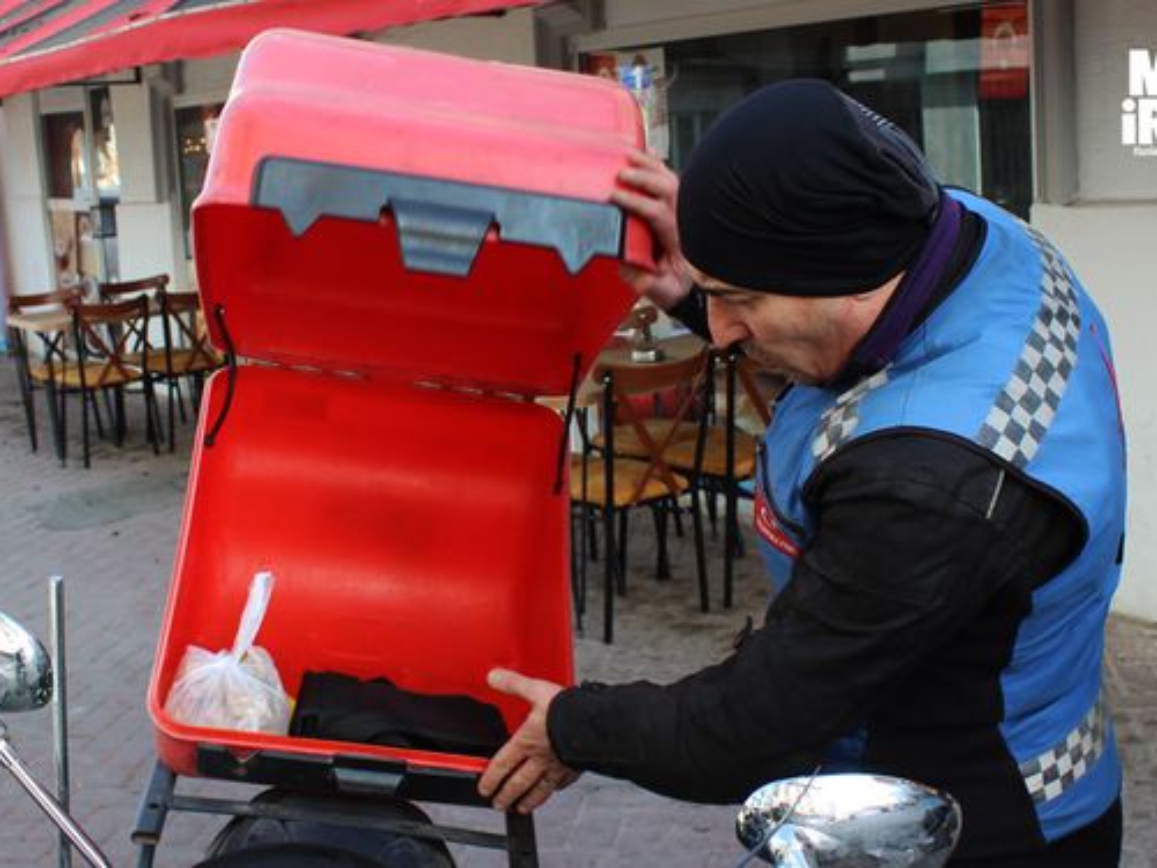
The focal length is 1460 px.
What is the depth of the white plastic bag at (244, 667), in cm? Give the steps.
Edge pixels: (259, 571), (259, 733)
Actual span ≈ 28.3 cm
Apparent span = 733 − 571 = 162 px
Depth = focal length × actual span ÷ apparent span = 1460 × 28.3 ÷ 162 = 255.0 cm
